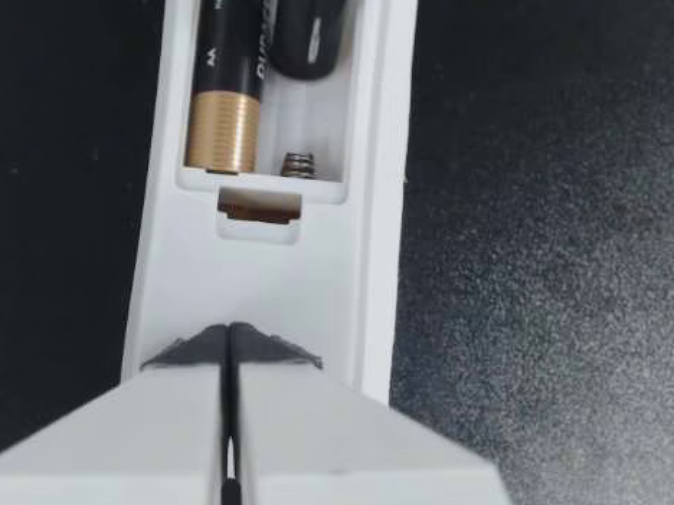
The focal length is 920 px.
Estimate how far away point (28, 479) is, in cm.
6.6
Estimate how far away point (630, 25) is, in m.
0.204
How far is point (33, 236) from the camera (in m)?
0.198
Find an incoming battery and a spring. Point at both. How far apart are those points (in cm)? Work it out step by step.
Incoming battery: at (307, 29), depth ≈ 17.6 cm
Spring: at (295, 163), depth ≈ 18.0 cm
Gap in the image plane ≈ 2.5 cm
Depth gap = 18.0 - 17.6 = 0.4 cm
Distance = sqrt(gap in the image plane^2 + depth gap^2) = sqrt(2.5^2 + 0.4^2) = 2.5 cm
